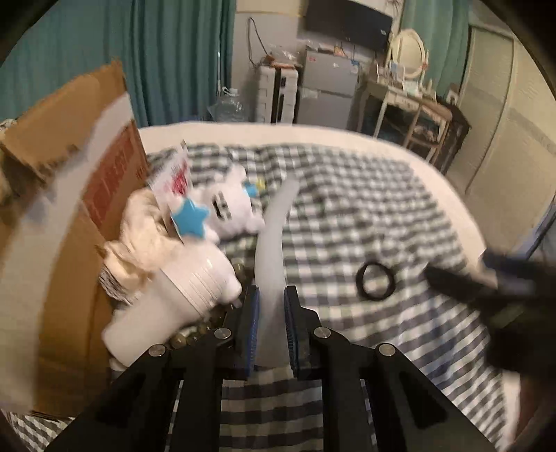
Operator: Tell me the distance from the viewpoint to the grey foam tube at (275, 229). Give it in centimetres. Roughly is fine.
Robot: 18 centimetres
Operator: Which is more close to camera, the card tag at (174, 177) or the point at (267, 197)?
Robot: The card tag at (174, 177)
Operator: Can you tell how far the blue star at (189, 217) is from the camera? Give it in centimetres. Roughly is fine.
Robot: 14 centimetres
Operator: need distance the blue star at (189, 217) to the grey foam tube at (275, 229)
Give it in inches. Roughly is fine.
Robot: 3 inches
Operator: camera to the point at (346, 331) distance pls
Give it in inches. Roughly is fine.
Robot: 6 inches
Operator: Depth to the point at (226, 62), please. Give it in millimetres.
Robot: 1300 millimetres
